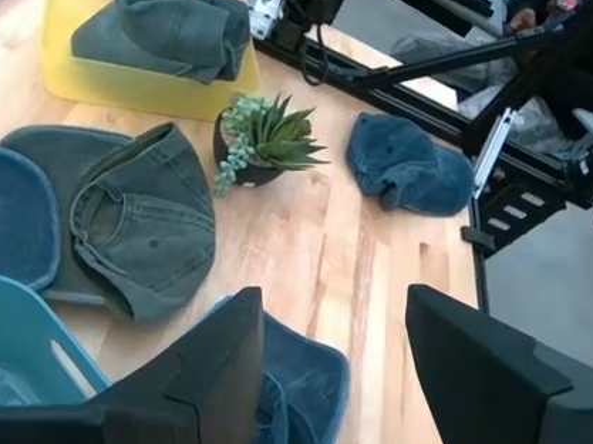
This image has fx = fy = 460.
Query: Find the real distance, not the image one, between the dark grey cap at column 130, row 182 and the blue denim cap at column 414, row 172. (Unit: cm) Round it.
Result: 37
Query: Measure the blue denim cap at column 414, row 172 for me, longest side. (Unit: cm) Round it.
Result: 20
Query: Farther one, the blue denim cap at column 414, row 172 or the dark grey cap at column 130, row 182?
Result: blue denim cap
